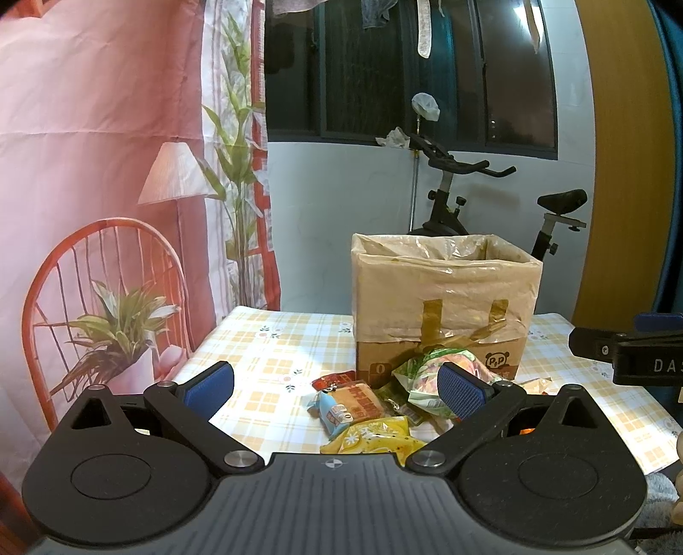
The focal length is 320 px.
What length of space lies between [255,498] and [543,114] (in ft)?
6.06

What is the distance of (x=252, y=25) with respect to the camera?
0.73 meters

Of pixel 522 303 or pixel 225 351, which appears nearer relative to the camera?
pixel 522 303

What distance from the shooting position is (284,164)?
52.47 inches

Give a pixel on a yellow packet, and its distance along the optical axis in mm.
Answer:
(376, 434), 313 mm

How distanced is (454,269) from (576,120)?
4.576 ft

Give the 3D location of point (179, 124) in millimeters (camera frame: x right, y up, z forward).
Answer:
(-313, 333, 528)

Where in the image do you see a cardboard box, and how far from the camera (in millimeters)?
(443,308), 443 millimeters

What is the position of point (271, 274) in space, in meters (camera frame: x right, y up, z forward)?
(-0.209, 0.048, 1.063)

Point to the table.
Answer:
(264,363)

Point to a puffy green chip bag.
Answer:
(422,375)

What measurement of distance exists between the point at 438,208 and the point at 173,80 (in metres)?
1.36

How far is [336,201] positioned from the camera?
157.4 cm

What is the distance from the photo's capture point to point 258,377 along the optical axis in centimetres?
53.4

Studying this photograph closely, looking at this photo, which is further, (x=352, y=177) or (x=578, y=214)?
(x=352, y=177)

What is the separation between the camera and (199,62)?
0.54 metres

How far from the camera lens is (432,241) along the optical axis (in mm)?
603

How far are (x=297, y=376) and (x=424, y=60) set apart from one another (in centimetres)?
221.6

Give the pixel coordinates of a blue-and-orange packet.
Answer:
(347, 405)

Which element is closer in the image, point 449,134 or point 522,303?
point 522,303

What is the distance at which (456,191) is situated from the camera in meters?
1.70

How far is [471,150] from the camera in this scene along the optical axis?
1.62 metres
